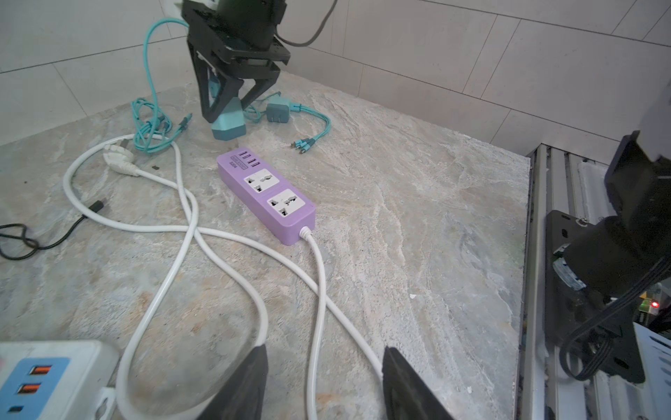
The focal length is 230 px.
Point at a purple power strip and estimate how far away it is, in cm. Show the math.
Pixel: (280, 206)
Opposite edges: (249, 208), (282, 176)
Apparent size = sqrt((282 - 249)^2 + (208 - 176)^2) = 46 px
Physical size ≈ 5.7 cm
Depth = focal length * physical size / apparent size = 230 * 5.7 / 46 = 28.5 cm
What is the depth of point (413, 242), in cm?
29.5
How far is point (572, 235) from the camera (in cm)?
30.5
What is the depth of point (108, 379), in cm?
18.3
